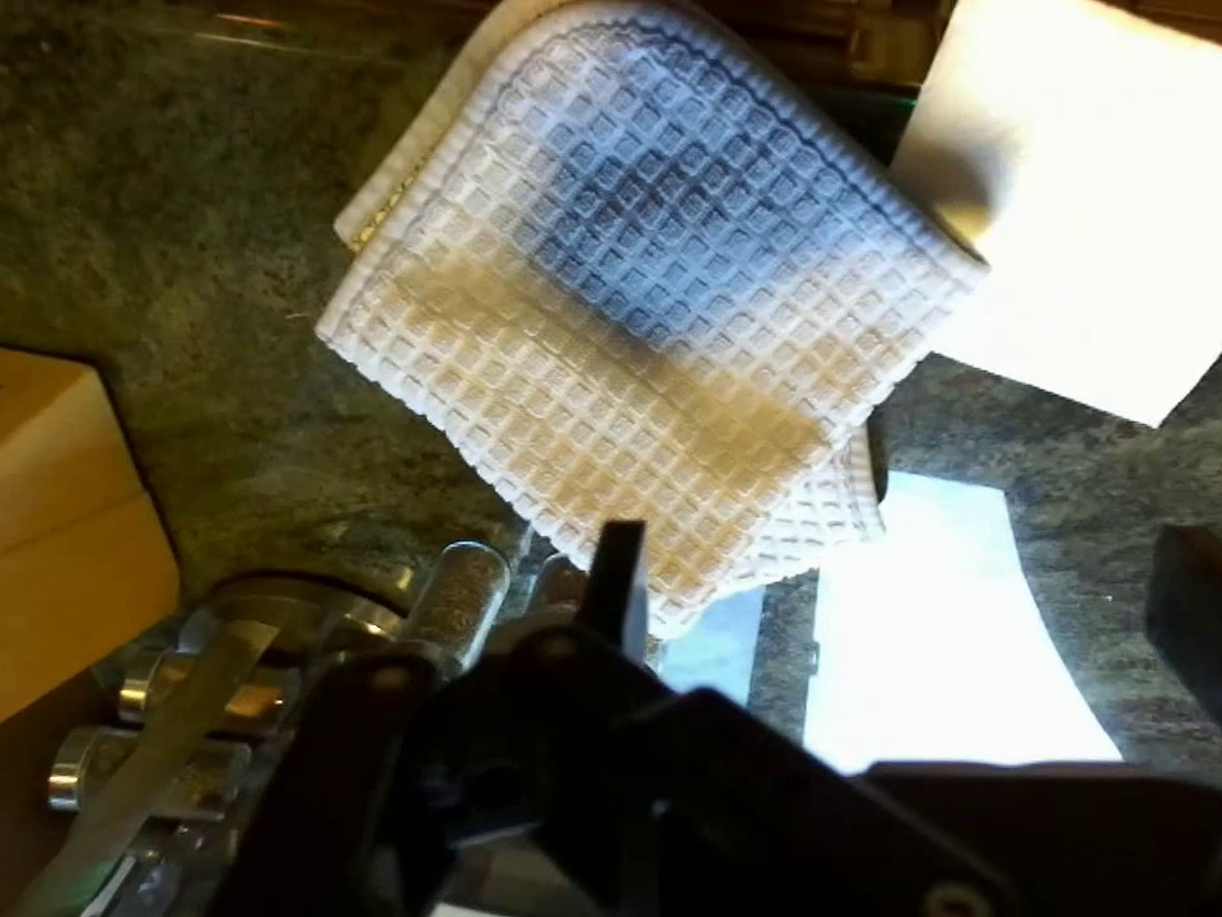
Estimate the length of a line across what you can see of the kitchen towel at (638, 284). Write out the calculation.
Real size ≈ 24.7 cm
Edges: (430, 100), (871, 491)
Size in the image = √((871 − 430)² + (491 − 100)²) = 589 px
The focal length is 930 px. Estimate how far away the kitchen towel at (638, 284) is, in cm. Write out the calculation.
Depth = focal length × real size ÷ size in the image = 930 × 24.7 ÷ 589 = 39.0 cm
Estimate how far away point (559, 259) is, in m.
0.387
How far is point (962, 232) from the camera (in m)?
0.371
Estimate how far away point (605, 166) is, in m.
0.365
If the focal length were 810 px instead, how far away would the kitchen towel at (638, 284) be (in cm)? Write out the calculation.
Depth = focal length × real size ÷ size in the image = 810 × 24.7 ÷ 589 = 34.0 cm
